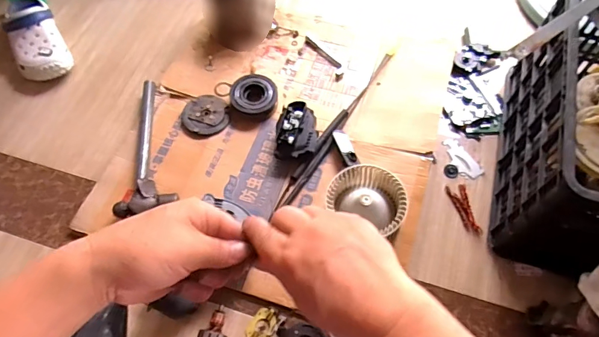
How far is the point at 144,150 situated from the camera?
0.88 meters

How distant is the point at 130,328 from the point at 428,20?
0.97 metres

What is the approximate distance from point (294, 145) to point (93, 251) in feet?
1.89

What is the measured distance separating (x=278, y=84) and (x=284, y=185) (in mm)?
267

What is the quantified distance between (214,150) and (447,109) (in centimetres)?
52.1

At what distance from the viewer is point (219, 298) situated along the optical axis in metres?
0.74

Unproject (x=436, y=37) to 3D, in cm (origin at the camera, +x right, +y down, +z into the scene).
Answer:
(33.7, -32.2, 103.4)

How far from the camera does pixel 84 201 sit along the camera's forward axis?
0.85 metres

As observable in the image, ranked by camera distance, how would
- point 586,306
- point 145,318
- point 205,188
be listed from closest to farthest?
1. point 586,306
2. point 145,318
3. point 205,188

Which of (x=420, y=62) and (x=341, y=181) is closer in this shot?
(x=341, y=181)

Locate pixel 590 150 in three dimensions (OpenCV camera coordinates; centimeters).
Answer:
(41.9, -2.6, 60.5)

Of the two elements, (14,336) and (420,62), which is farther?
(420,62)

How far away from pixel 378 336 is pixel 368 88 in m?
0.76

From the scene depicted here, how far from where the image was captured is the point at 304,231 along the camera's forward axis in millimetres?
295

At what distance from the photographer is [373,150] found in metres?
0.87

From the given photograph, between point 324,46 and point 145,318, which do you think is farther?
point 324,46

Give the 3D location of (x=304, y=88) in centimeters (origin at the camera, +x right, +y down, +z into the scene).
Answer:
(1.2, -18.8, 98.1)

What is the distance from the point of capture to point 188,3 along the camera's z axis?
1.14 m

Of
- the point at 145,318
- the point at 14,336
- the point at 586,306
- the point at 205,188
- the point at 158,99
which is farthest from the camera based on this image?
the point at 158,99

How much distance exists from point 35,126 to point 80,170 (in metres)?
0.19

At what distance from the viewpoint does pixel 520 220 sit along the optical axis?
69.5 centimetres

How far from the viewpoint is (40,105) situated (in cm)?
100.2

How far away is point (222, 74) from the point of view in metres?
1.01
